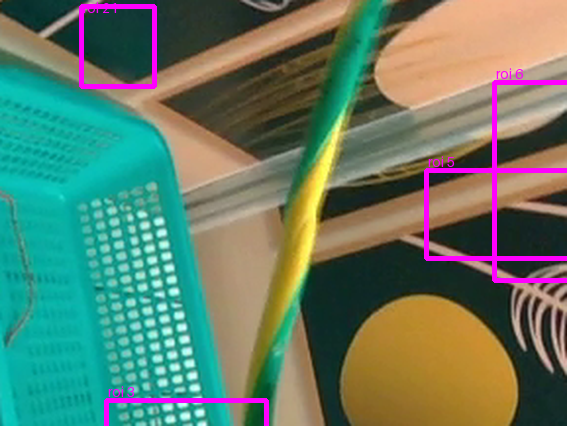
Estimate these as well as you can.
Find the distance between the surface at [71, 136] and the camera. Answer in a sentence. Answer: The surface at [71, 136] is at a depth of 24.3 inches.
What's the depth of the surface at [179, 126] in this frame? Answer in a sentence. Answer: The camera depth at the surface at [179, 126] is 29.3 inches.
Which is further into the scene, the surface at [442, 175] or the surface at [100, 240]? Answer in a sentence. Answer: Of the two, the surface at [442, 175] and the surface at [100, 240], the farther is the surface at [442, 175].
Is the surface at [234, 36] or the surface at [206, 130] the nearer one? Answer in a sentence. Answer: In the depth comparison of the surface at [234, 36] and the surface at [206, 130], the closer one is the surface at [234, 36].
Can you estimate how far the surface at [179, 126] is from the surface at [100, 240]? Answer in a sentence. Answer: The estimated distance from the surface at [179, 126] to the surface at [100, 240] is 5.4 inches.
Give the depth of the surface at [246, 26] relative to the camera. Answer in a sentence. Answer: The depth of the surface at [246, 26] is 23.7 inches.
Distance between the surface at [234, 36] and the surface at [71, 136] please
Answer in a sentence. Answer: The direct distance between the surface at [234, 36] and the surface at [71, 136] works out to 6.0 inches.
